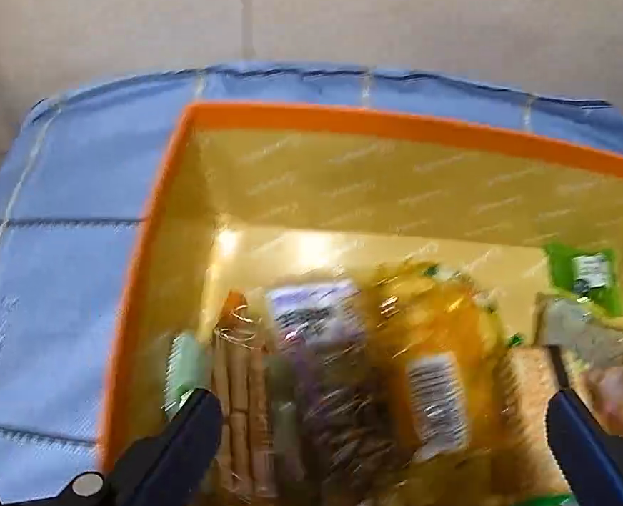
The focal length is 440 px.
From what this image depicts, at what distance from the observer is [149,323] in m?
0.186

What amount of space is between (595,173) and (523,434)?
0.558 ft

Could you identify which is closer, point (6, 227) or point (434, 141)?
point (434, 141)

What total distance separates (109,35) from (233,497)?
1.209ft

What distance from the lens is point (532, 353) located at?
217 mm

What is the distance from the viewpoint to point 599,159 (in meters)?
0.224

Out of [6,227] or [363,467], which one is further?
[6,227]

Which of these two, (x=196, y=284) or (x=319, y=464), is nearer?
(x=319, y=464)

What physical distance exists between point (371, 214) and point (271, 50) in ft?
0.583

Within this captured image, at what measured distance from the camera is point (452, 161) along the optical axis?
24.5 cm

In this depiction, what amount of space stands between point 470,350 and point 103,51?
1.268 feet

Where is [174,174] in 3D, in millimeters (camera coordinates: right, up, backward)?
(-68, 38, -208)

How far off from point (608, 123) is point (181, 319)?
0.421 m

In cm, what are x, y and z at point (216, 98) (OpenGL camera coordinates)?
(-8.9, 13.7, -37.3)

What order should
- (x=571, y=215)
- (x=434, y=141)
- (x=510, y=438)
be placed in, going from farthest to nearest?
1. (x=571, y=215)
2. (x=434, y=141)
3. (x=510, y=438)

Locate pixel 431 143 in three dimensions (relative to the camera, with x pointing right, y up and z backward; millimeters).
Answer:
(65, 62, -235)

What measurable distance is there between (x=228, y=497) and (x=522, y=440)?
5.84 inches

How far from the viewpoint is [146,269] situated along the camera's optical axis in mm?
182

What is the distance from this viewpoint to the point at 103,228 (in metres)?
0.312

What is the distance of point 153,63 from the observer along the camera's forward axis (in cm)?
36.0

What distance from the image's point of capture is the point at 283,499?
0.208 meters

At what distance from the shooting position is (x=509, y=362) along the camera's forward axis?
0.215m

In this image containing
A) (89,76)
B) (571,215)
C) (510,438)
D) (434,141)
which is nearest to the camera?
(510,438)
